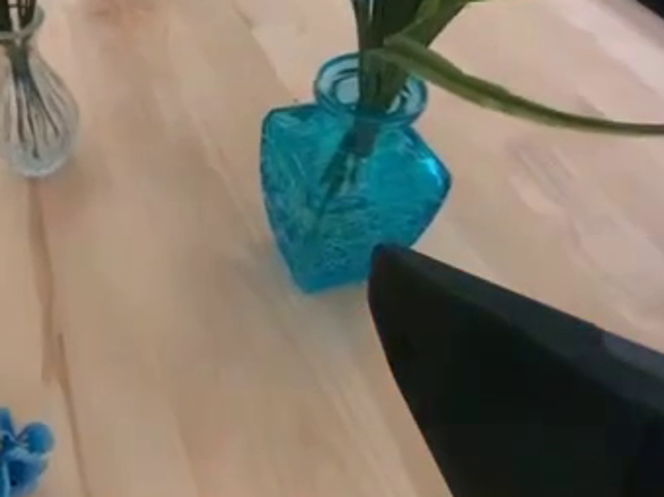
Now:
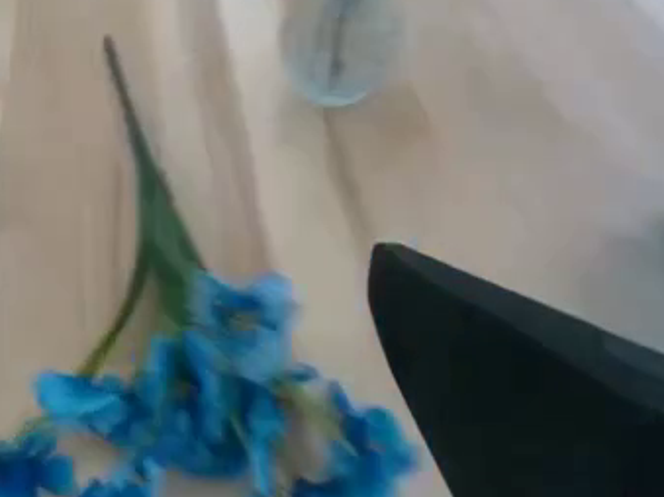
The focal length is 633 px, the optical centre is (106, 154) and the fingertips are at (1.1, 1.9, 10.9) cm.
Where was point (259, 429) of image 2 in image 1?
out of view
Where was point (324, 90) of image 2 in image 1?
[26, 164]
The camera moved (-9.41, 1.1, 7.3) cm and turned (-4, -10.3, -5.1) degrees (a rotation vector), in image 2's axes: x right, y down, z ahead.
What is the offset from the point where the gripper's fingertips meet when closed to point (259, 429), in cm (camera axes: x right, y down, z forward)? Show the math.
Same point in image 1: out of view, so can't triangulate
Estimated depth ≈ 23.1 cm
Right of the camera = (x - centre x) · depth / focal length = (259 - 106) · 23.1 / 633 = 5.6 cm
Down from the camera = (y - centre y) · depth / focal length = (429 - 154) · 23.1 / 633 = 10.0 cm
From the fingertips = (right, down, depth) - fingertips = (5.6, 10.0, 23.1) - (1.1, 1.9, 10.9) = (4.5, 8.1, 12.2) cm
If I closed now, would that point be between the fingertips? no
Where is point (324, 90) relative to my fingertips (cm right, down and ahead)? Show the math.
Same point in image 1: (26, 164)
Lens distortion: small
Without the rotation = (26, 164) rotated by (4, 10.3, 5.1) degrees = (142, 118)
Parallax in x = 142 - 324 = -182 px
Pixels from centre = 142 - 106 = 36 px
Depth = (focal length · move right - pixels from centre · move ahead) / parallax = (633 · (-9.41) - 36 · 7.3) / (-182) = (-5956.53 - 262.8) / (-182) = -6219.33 / (-182) = 34.2 cm
Right of the camera = (x - centre x) · depth / focal length = (324 - 106) · 34.2 / 633 = 11.8 cm
Down from the camera = (y - centre y) · depth / focal length = (90 - 154) · 34.2 / 633 = -3.5 cm
From the fingertips = (right, down, depth) - fingertips = (11.8, -3.5, 34.2) - (1.1, 1.9, 10.9) = (10.7, -5.4, 23.3) cm
If I closed now, would that point be between the fingertips? no
